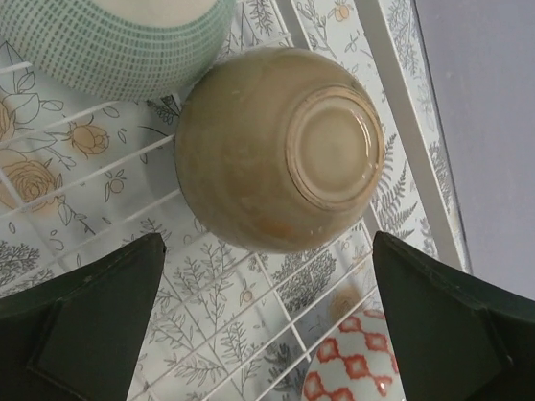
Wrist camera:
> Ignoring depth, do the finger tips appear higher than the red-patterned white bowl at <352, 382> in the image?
yes
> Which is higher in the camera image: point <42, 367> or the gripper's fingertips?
the gripper's fingertips
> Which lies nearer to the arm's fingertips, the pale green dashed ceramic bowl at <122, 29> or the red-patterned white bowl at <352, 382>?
closer: the pale green dashed ceramic bowl
